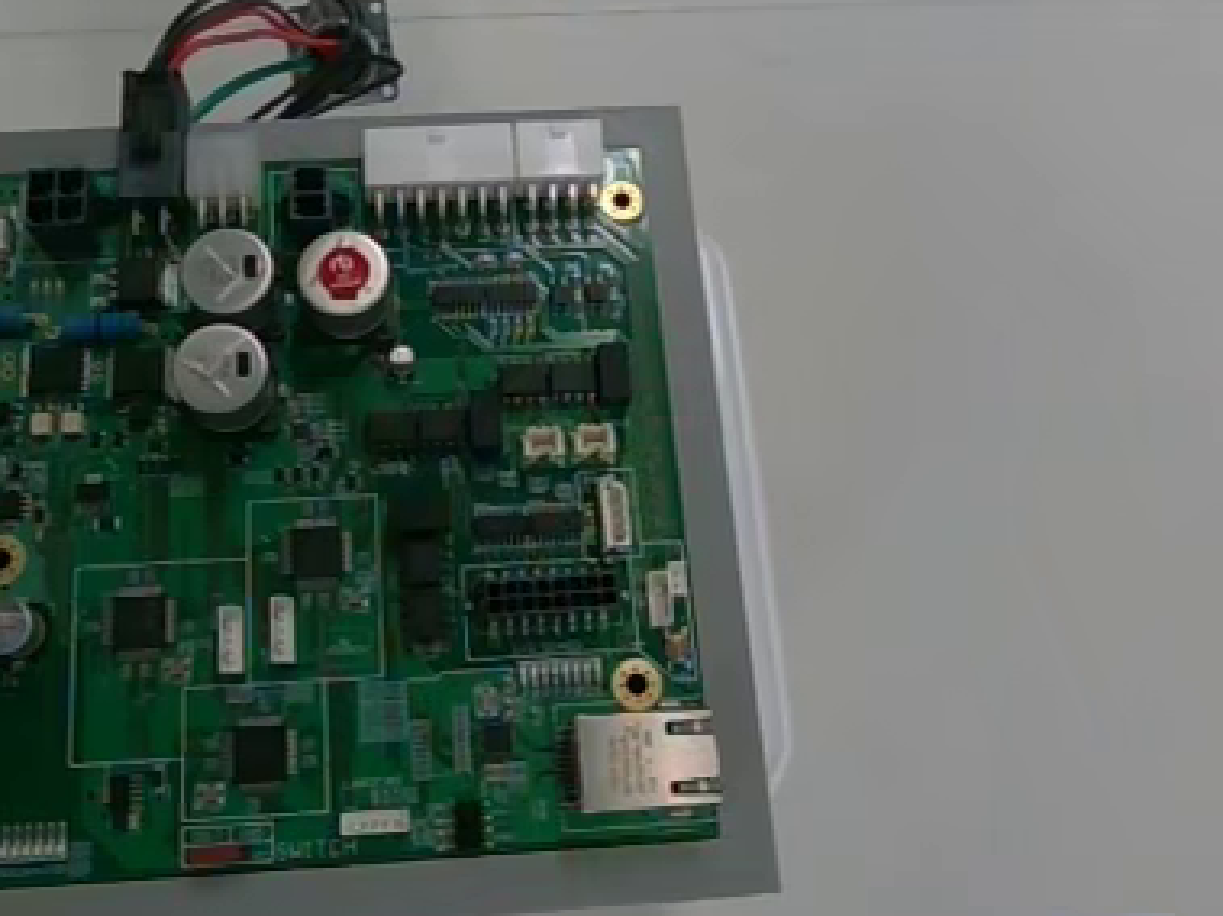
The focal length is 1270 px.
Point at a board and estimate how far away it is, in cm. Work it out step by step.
Pixel: (469, 566)
Endpoints: (192, 207), (235, 870)
Size in the image = √((235 − 192)² + (870 − 207)²) = 664 px
Real size ≈ 13.0 cm
Distance from the camera = focal length × real size / size in the image = 1270 × 13.0 / 664 = 24.9 cm
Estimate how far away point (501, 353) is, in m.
0.261
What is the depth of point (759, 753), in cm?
23.8
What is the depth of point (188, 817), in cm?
23.0
